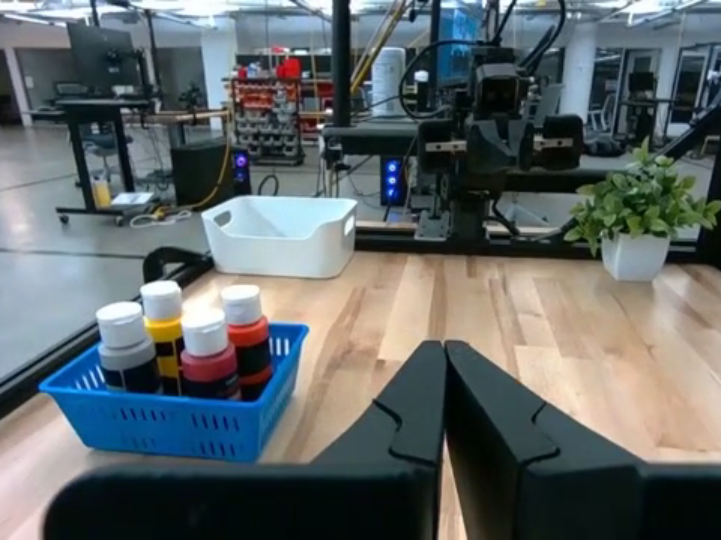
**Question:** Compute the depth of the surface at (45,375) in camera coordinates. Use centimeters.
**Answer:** The camera is 43.8 cm from the surface at (45,375).

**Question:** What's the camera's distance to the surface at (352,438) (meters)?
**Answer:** Depth: 0.063 m.

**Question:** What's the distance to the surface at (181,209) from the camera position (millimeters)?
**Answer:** About 4584 mm.

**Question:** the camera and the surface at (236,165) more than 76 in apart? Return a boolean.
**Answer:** true

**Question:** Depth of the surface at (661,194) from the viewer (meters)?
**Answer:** About 0.575 m from the camera.

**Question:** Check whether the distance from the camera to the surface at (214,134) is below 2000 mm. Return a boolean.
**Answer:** false

